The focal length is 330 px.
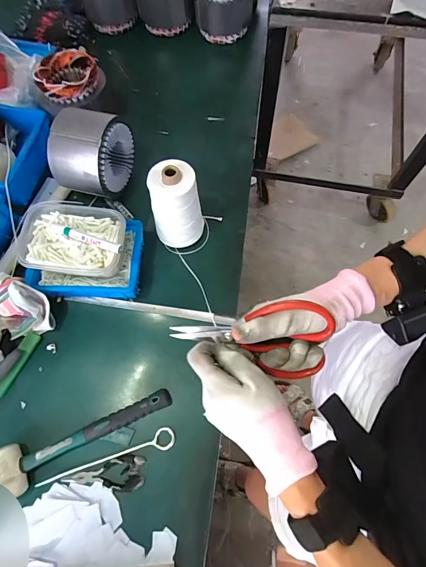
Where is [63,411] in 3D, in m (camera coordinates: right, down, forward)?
(-0.260, 0.222, 0.582)

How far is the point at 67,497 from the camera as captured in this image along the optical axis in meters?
0.520

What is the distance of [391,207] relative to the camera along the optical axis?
56.15 inches

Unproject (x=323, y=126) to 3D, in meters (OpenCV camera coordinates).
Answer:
(0.558, -0.803, 1.665)

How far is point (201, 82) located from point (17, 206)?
1.664ft

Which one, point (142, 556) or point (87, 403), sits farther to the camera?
point (87, 403)

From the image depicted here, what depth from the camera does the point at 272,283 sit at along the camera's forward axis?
1385 mm

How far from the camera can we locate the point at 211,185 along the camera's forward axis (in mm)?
715

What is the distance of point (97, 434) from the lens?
0.536 m

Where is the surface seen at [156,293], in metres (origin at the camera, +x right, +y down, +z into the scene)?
(-0.107, 0.018, 0.632)

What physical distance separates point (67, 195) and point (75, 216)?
17.4 cm

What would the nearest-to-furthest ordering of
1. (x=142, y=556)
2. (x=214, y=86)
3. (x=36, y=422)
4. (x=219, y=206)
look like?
1. (x=142, y=556)
2. (x=36, y=422)
3. (x=219, y=206)
4. (x=214, y=86)

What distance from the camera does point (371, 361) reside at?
0.430 meters

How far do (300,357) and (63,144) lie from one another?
52.0cm

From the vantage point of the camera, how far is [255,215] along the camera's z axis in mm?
1480

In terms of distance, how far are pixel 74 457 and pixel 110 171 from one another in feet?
1.642

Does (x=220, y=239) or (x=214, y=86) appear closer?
(x=220, y=239)

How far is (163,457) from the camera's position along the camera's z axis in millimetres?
539

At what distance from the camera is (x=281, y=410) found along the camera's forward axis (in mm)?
306

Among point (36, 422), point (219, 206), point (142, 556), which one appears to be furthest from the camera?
point (219, 206)

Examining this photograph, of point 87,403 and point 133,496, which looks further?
point 87,403

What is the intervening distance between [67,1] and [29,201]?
1.896 feet

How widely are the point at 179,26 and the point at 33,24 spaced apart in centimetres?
37.0
